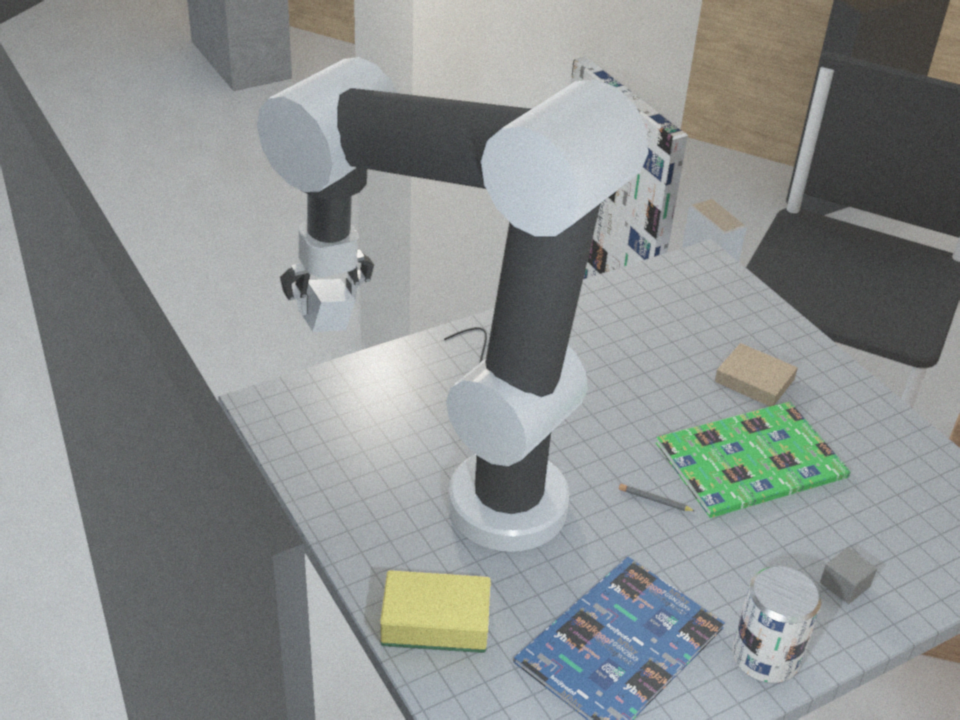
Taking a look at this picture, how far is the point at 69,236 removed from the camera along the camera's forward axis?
3.497ft

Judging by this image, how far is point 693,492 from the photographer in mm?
1564

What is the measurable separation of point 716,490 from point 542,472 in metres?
0.240

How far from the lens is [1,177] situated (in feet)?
12.252

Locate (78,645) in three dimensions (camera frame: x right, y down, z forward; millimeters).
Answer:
(-785, 558, 2491)

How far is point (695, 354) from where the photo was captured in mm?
1770

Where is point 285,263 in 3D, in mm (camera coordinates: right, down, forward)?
(-530, -263, 3476)

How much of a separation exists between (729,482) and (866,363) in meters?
1.833

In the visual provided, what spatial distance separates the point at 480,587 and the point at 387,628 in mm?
112

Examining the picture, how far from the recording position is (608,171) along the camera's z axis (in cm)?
116.0

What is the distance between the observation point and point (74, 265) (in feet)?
3.573

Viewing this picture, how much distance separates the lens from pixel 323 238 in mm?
1454

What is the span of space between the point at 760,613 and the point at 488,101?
1592 mm

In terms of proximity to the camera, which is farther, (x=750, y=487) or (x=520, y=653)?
(x=750, y=487)

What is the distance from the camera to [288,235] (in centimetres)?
357.7

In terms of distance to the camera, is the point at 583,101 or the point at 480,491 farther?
the point at 480,491

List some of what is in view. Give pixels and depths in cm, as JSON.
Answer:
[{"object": "cube", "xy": [328, 305], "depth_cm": 152.0}]

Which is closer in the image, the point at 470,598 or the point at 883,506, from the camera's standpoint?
the point at 470,598
